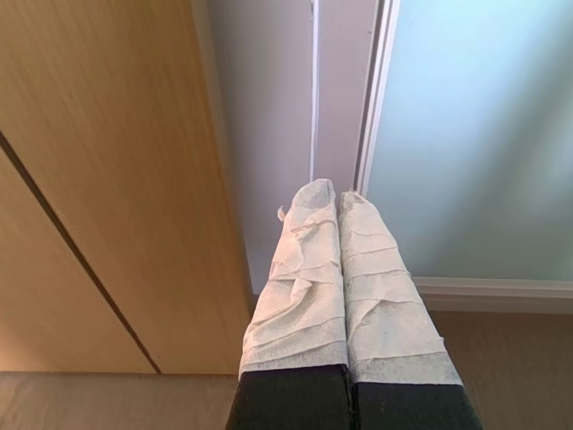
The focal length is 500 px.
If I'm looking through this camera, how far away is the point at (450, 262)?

About 789 millimeters.

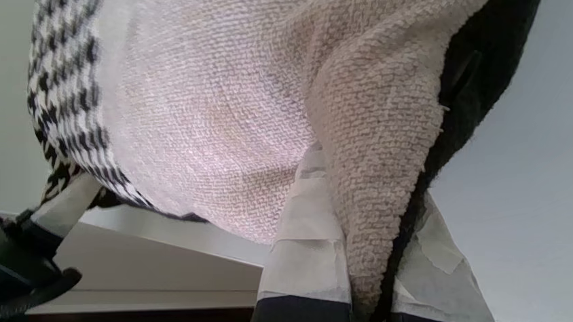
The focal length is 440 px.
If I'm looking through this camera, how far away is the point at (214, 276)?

About 707 millimeters.

